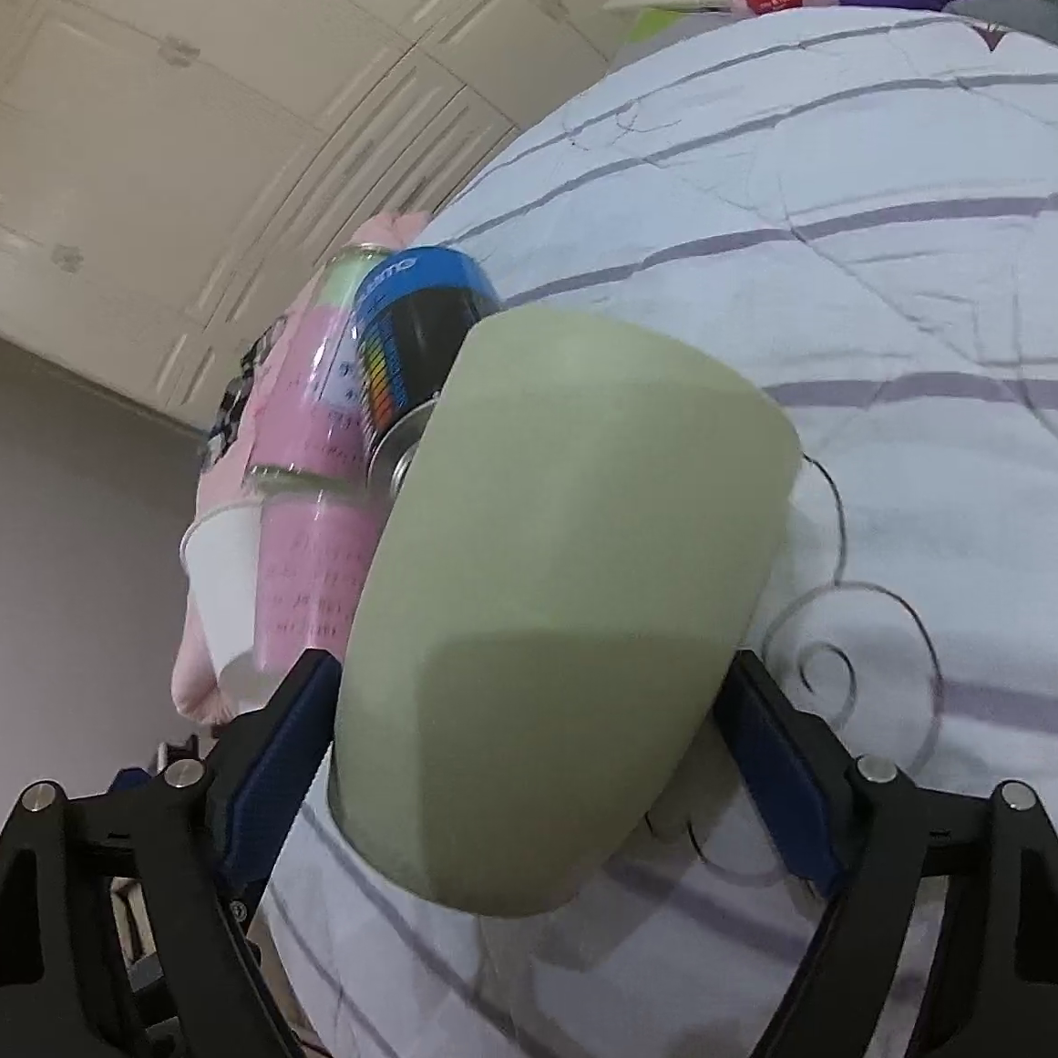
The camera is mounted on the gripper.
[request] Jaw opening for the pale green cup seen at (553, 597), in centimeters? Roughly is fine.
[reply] 7
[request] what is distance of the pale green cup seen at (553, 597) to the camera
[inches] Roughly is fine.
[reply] 3
